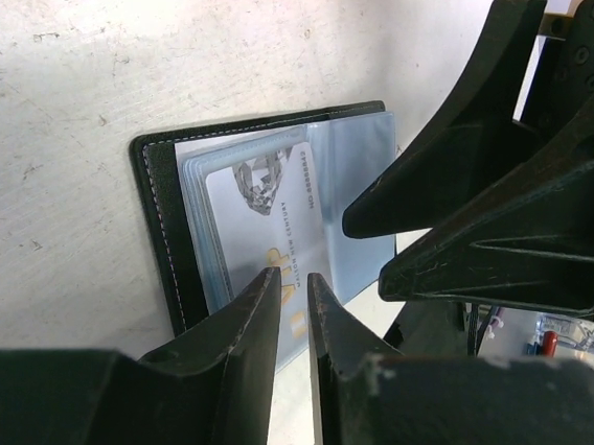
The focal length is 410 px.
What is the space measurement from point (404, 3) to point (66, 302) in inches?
9.66

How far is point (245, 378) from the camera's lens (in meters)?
0.075

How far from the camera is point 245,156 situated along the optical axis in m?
0.153

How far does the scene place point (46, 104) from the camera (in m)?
0.110

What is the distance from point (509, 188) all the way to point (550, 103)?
5.9 cm

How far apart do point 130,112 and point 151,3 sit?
0.035 meters

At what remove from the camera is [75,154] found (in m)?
0.117

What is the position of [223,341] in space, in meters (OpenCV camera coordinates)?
(-0.015, 0.024, 0.083)

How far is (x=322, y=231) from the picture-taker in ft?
0.636

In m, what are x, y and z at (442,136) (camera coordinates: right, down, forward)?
(0.062, -0.037, 0.175)

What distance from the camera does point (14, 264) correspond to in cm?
10.7

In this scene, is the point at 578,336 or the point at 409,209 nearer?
the point at 409,209

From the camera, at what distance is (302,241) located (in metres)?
0.182

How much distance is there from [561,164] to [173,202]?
0.410 feet

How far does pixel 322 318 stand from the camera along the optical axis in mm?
96

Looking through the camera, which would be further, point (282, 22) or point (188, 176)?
point (282, 22)

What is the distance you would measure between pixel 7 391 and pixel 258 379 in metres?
0.067

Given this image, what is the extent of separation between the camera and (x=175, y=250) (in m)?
0.140

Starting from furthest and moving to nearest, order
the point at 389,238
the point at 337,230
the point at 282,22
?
the point at 389,238 → the point at 337,230 → the point at 282,22

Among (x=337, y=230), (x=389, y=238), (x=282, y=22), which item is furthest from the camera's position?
(x=389, y=238)

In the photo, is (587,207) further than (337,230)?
No

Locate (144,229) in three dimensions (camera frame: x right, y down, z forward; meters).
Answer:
(-0.050, 0.002, 0.135)

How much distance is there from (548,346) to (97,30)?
2.565ft
